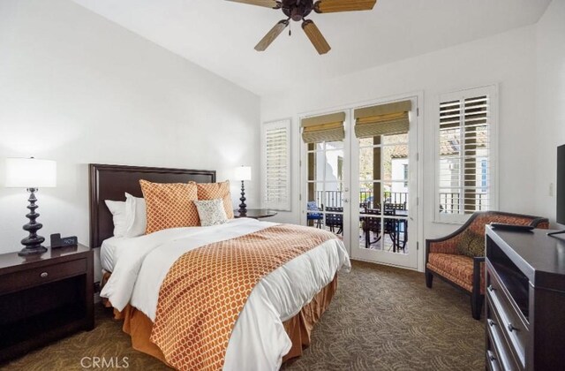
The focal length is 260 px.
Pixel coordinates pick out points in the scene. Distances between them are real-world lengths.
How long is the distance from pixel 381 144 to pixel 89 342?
3.75 metres

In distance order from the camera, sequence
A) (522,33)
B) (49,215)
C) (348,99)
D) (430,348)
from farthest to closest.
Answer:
(348,99)
(522,33)
(49,215)
(430,348)

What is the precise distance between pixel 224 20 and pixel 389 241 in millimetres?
3430

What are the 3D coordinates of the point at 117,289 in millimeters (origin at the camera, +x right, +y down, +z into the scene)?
(-1184, 746, 1834)

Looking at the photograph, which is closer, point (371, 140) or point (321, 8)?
point (321, 8)

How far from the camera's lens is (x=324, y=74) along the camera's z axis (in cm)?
386

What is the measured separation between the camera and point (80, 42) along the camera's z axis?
2.42 meters

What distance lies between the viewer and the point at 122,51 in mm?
2729

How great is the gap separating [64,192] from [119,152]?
0.62m

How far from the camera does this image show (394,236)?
3586 mm

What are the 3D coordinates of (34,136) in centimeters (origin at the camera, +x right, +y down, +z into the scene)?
(-209, -41, 215)

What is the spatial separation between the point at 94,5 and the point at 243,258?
2791 millimetres

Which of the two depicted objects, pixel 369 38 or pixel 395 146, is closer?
pixel 369 38

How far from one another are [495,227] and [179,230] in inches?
93.0

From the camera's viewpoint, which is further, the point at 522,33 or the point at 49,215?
the point at 522,33

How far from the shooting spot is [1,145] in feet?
6.54

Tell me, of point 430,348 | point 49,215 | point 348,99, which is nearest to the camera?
point 430,348

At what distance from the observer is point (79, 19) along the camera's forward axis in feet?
7.91

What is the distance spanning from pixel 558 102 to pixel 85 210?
4.37 meters

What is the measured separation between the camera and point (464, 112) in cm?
300

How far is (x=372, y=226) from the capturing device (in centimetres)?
372

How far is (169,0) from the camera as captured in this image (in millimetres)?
2332

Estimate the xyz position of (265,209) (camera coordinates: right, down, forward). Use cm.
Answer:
(-29, 41, 434)
